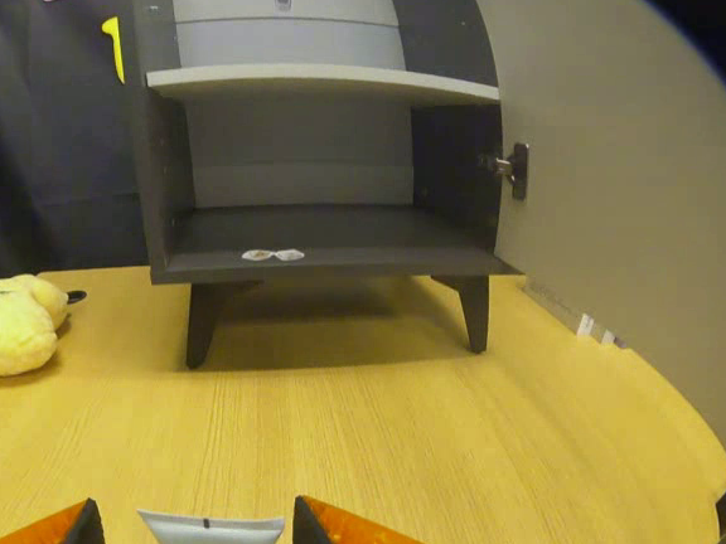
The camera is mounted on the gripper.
> Point <362, 374> or point <308, 52>, farther from camera?
point <308, 52>
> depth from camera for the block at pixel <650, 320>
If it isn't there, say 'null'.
null
> What's the straight distance from point <440, 465> over to point <248, 340>?
around 25.4cm
> At which pixel can you see the wooden table, and how far away, in cm? If it isn't there, say 'null'.
<395, 432>, 31.6cm
